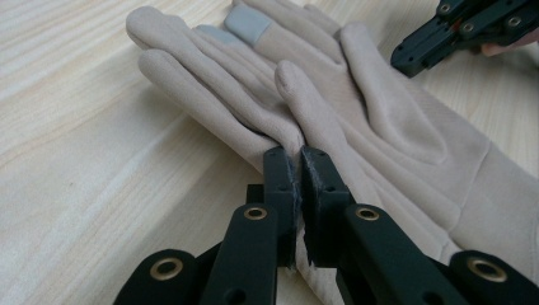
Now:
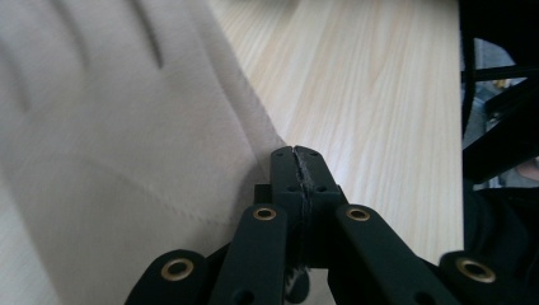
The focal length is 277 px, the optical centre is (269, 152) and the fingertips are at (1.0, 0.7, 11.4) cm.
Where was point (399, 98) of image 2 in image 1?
[489, 132]
